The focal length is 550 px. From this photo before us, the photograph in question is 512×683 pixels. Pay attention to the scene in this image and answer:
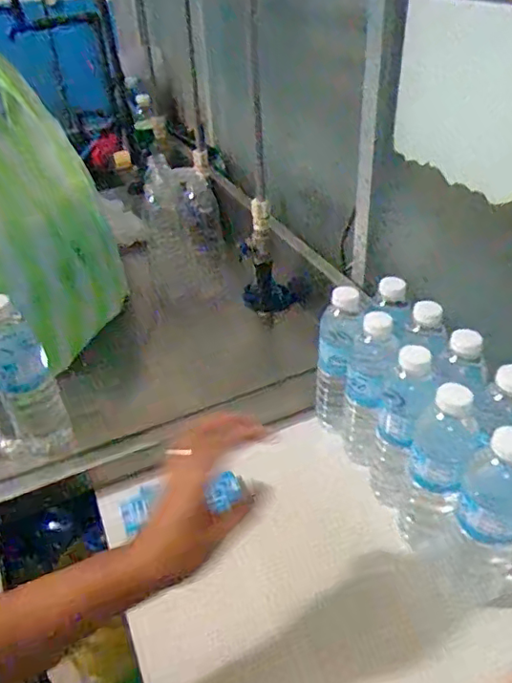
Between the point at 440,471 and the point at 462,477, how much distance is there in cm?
2.1

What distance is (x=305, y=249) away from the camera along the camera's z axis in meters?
0.838

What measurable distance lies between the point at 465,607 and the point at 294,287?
0.509 m

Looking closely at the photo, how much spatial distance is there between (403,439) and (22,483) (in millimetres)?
435

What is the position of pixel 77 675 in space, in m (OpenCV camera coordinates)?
(-0.283, 0.530, 0.901)

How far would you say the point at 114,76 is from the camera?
1196mm

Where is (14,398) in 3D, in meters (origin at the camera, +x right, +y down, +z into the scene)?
(-0.271, 0.064, 0.627)

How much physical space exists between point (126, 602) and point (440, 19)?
0.605m

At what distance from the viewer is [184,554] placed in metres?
0.441

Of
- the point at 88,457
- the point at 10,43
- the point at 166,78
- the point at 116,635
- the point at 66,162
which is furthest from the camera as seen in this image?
the point at 10,43

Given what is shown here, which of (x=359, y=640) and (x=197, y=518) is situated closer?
(x=197, y=518)

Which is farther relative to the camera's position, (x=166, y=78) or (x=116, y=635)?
(x=166, y=78)

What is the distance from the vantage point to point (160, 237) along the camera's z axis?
107.1 centimetres

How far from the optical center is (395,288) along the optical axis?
654mm

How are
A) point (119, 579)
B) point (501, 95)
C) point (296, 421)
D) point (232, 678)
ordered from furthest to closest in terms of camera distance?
point (296, 421)
point (501, 95)
point (232, 678)
point (119, 579)

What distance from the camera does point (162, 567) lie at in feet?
1.432

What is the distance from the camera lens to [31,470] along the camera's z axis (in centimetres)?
66.0

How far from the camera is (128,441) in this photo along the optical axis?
0.680 m

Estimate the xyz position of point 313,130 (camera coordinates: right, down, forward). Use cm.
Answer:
(10.1, -37.0, 94.0)

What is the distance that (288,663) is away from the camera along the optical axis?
0.514m

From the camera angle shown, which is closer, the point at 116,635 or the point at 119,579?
the point at 119,579

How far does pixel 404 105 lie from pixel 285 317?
40.6 centimetres

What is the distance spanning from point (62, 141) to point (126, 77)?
379 mm
